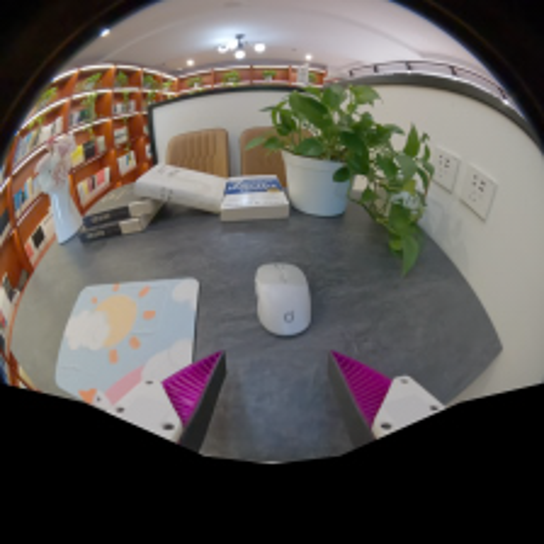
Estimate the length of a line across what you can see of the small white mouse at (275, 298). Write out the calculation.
Actual size ≈ 5.7 cm
Opposite edges: (258, 298), (309, 298)
Size in the image = 309 − 258 = 51 px
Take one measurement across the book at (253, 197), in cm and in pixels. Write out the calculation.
Actual size ≈ 13.3 cm
Opposite edges: (224, 197), (285, 197)
Size in the image = 285 − 224 = 61 px
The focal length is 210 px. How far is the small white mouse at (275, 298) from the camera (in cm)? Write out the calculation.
Depth = focal length × actual size / size in the image = 210 × 5.7 / 51 = 23.5 cm
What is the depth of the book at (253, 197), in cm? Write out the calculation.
Depth = focal length × actual size / size in the image = 210 × 13.3 / 61 = 45.8 cm
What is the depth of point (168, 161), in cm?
109.3
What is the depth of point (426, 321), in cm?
23.7
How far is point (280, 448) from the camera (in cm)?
14.0
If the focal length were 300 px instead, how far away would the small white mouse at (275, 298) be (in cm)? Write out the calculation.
Depth = focal length × actual size / size in the image = 300 × 5.7 / 51 = 33.5 cm
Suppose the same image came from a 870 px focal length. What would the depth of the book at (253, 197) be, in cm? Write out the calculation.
Depth = focal length × actual size / size in the image = 870 × 13.3 / 61 = 189.7 cm
